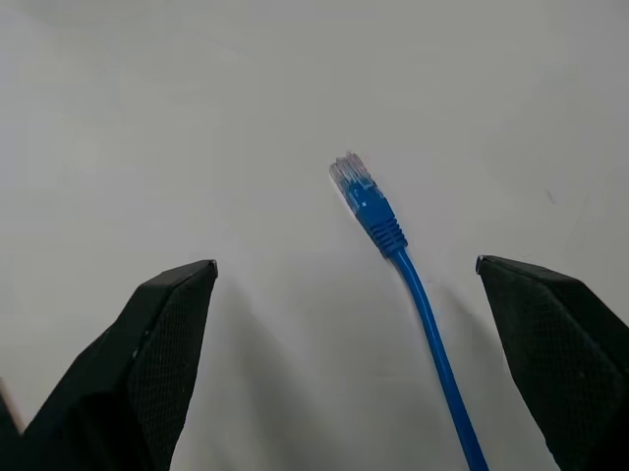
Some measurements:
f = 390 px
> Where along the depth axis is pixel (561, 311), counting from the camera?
6.8 cm.
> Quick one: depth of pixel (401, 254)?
14.4 cm.
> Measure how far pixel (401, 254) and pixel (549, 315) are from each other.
7.3 cm.
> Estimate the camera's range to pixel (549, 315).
7.1 cm.
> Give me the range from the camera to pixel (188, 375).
8.0 cm.
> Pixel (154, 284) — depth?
7.8 cm.
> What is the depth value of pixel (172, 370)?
7.1 cm.
